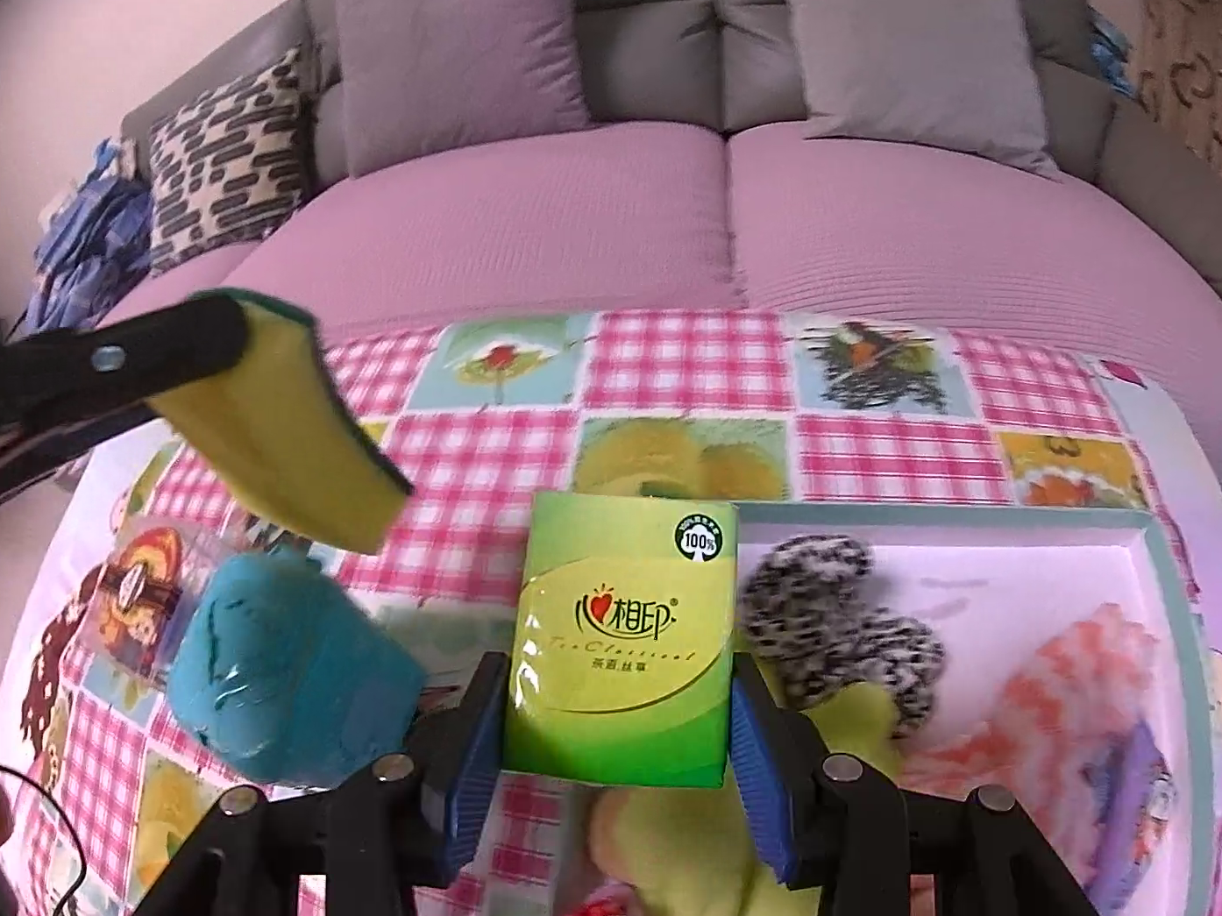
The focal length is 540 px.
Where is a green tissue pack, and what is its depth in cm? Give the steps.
Position in the image: (622, 643)
Endpoints: (612, 784), (630, 497)
Size in the image = sqrt((630 - 612)^2 + (784 - 497)^2) = 288 px
True size: about 6.1 cm
Distance from the camera = focal length * true size / size in the image = 540 * 6.1 / 288 = 11.4 cm
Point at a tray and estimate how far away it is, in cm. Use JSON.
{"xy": [997, 580], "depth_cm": 20.7}
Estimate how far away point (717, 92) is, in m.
0.64
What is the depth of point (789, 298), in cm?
39.1
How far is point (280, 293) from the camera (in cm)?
51.2
